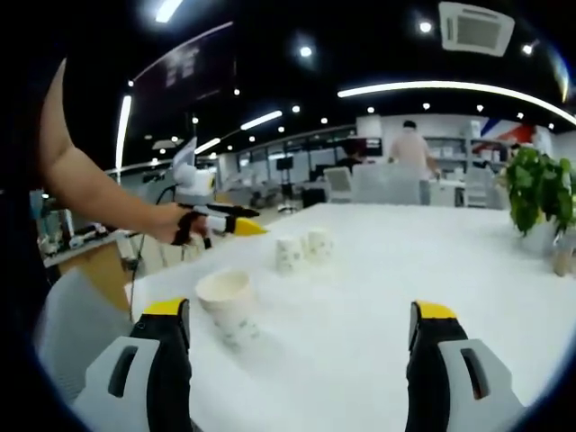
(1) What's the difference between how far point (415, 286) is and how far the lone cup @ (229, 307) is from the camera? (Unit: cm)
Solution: Looks like 12 centimetres.
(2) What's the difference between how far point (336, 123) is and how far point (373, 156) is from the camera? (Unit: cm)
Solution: Depth difference is 220 centimetres.
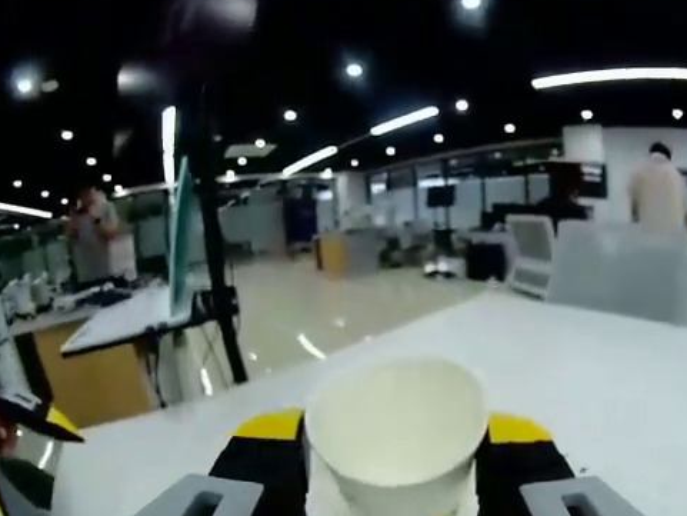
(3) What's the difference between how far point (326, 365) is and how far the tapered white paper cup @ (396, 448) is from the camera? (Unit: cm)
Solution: Looks like 48 centimetres.
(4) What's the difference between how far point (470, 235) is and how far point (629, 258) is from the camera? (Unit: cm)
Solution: Depth difference is 400 centimetres.
